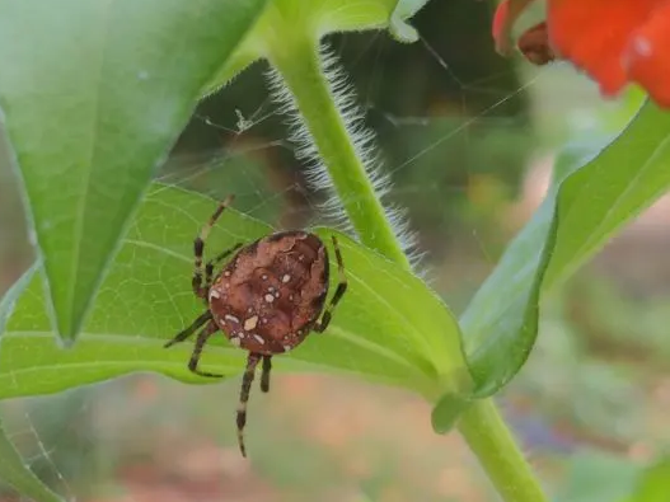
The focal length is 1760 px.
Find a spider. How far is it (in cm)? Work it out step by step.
Position in the image: (261, 301)
Endpoints: (238, 444), (299, 233)
Apparent size = √((299 - 238)² + (444 - 233)²) = 220 px
Actual size ≈ 2.8 cm
Depth = focal length · actual size / apparent size = 1760 · 2.8 / 220 = 22.4 cm
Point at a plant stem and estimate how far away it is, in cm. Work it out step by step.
Position in the image: (336, 144)
Endpoints: (285, 42), (410, 268)
Apparent size = √((410 - 285)² + (268 - 42)²) = 258 px
Actual size ≈ 2.7 cm
Depth = focal length · actual size / apparent size = 1760 · 2.7 / 258 = 18.4 cm
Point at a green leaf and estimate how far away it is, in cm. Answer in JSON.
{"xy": [164, 306], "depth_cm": 19.6}
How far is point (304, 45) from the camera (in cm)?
18.7
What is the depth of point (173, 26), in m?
0.141
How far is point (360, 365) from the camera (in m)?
0.206
